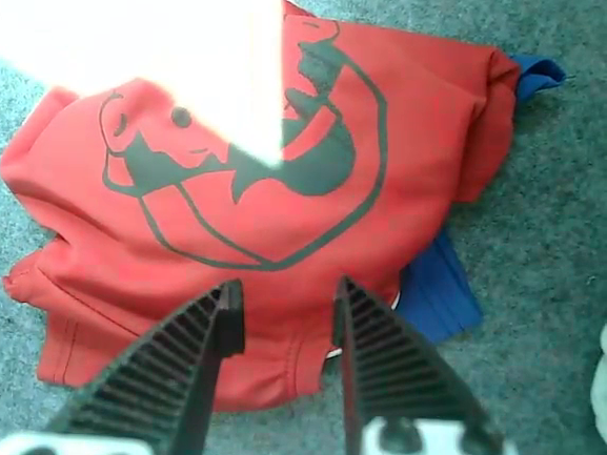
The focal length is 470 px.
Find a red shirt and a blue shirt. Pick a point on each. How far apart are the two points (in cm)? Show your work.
Red shirt: at (248, 193), depth ~ 20.7 cm
Blue shirt: at (443, 298), depth ~ 23.8 cm
Offset across the image ~ 10.9 cm
Depth offset = 23.8 - 20.7 = 3.1 cm
Distance = sqrt(offset across the image**2 + depth offset**2) = sqrt(10.9**2 + 3.1**2) = 11.3 cm
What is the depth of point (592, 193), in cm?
23.5
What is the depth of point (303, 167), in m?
0.21
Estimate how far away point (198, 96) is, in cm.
21.7
